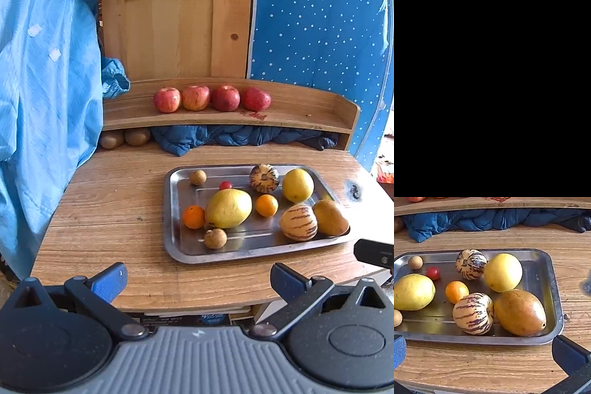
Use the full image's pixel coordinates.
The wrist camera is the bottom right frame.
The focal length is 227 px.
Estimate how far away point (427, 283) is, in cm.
32.1
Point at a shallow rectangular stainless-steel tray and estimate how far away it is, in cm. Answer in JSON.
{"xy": [557, 304], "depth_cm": 29.9}
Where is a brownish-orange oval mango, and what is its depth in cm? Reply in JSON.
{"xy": [519, 312], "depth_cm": 25.8}
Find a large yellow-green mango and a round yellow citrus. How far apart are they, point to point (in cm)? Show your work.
Large yellow-green mango: pixel (411, 292), depth ≈ 30.8 cm
Round yellow citrus: pixel (503, 272), depth ≈ 32.0 cm
Gap in the image plane ≈ 13.1 cm
Depth gap = 32.0 - 30.8 = 1.2 cm
Distance = √(gap in the image plane² + depth gap²) = √(13.1² + 1.2²) = 13.2 cm
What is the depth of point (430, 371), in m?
0.26
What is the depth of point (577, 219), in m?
0.46
